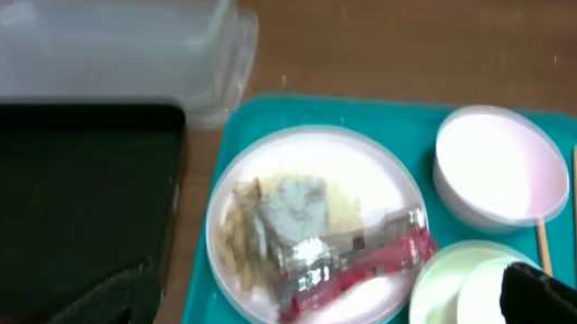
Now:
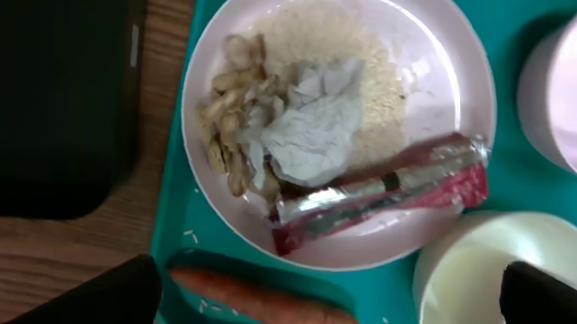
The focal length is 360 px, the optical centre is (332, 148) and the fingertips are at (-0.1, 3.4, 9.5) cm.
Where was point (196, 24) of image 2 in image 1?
[215, 177]
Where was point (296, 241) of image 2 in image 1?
[297, 302]
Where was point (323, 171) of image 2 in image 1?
[305, 234]
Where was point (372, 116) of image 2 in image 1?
[339, 215]
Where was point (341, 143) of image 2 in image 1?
[315, 216]
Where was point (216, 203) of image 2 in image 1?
[232, 292]
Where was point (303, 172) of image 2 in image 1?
[291, 234]
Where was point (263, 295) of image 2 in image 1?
out of view
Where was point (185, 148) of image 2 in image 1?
[210, 258]
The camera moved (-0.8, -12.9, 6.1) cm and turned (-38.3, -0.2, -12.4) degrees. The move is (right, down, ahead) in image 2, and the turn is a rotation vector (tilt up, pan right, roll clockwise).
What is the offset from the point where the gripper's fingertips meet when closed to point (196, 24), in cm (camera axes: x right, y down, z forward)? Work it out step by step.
Match in image 1: (215, 177)
Lens distortion: small
Without the rotation = (215, 177) rotated by (38.3, 0.2, 12.4) degrees = (217, -125)
Shift in y = -125 - 24 = -149 px
Pixels from centre = -125 - 148 = -273 px
Depth = (focal length · move down - pixels from centre · move ahead) / shift = (360 · (-12.9) - (-273) · 6.1) / (-149) = (-4644 - (-1665.3)) / (-149) = -2978.7 / (-149) = 20.0 cm
Right of the camera = (x - centre x) · depth / focal length = (196 - 332) · 20.0 / 360 = -7.6 cm
Down from the camera = (y - centre y) · depth / focal length = (24 - 148) · 20.0 / 360 = -6.9 cm
Offset = (right, down, depth) - fingertips = (-7.6, -6.9, 20.0) - (-0.1, 3.4, 9.5) = (-7.5, -10.3, 10.5) cm
Between the fingers? no
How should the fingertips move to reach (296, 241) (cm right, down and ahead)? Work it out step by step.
Match in image 1: (297, 302)
Lens distortion: small
Without the rotation = (297, 302) rotated by (38.3, 0.2, 12.4) degrees = (295, 42)
Shift in y = 42 - 241 = -199 px
Pixels from centre = 42 - 148 = -106 px
Depth = (focal length · move down - pixels from centre · move ahead) / shift = (360 · (-12.9) - (-106) · 6.1) / (-199) = (-4644 - (-646.6)) / (-199) = -3997.4 / (-199) = 20.1 cm
Right of the camera = (x - centre x) · depth / focal length = (296 - 332) · 20.1 / 360 = -2.0 cm
Down from the camera = (y - centre y) · depth / focal length = (241 - 148) · 20.1 / 360 = 5.2 cm
Offset = (right, down, depth) - fingertips = (-2.0, 5.2, 20.1) - (-0.1, 3.4, 9.5) = (-1.9, 1.8, 10.6) cm
Between the fingers? no
